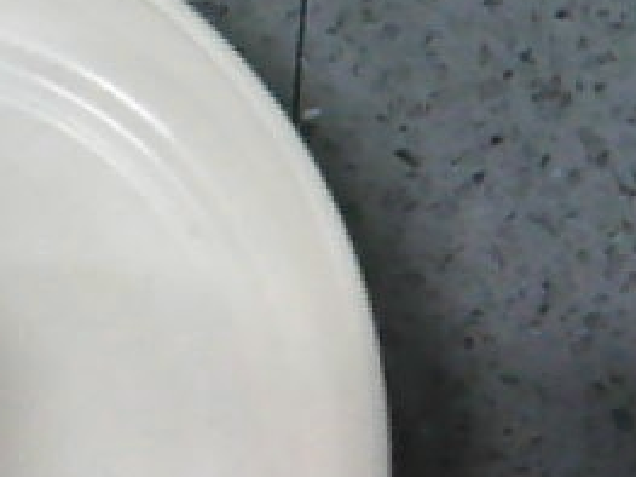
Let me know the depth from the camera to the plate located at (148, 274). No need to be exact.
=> approximately 0.18m
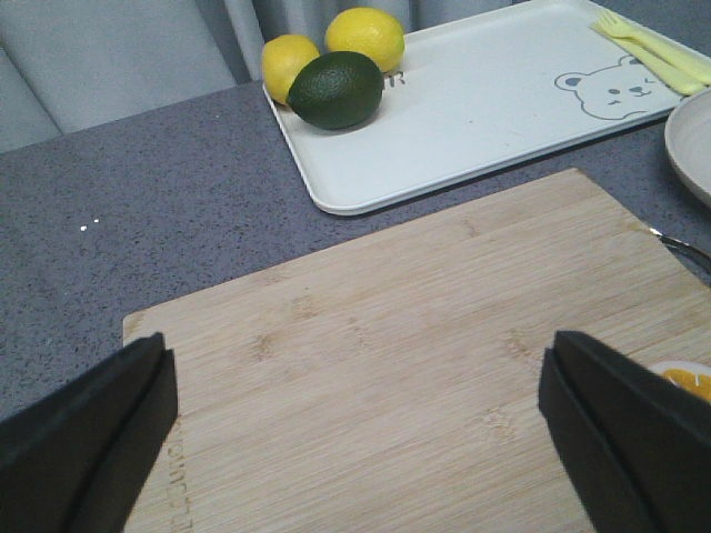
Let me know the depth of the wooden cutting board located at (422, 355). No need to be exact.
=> approximately 0.30m
